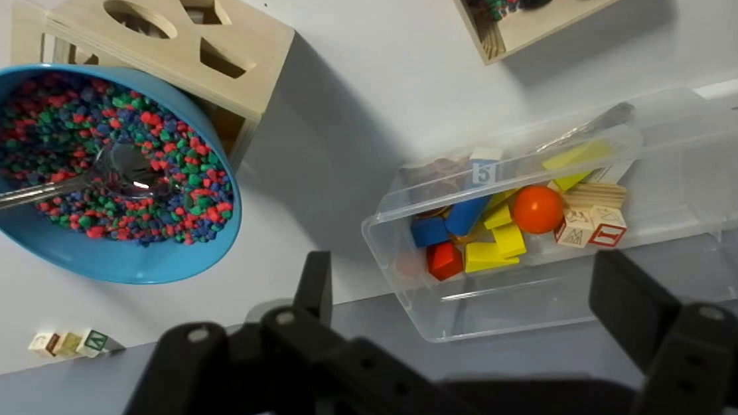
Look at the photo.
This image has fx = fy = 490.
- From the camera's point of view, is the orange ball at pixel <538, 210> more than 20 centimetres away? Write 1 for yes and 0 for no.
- 1
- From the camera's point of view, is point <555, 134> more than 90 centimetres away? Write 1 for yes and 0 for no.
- 0
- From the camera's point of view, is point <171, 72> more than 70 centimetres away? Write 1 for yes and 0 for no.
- 0
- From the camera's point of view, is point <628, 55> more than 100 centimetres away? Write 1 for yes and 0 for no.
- 0
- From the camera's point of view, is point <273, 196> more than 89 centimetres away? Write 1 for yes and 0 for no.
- 0
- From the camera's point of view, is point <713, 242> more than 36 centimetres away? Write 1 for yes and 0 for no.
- 1
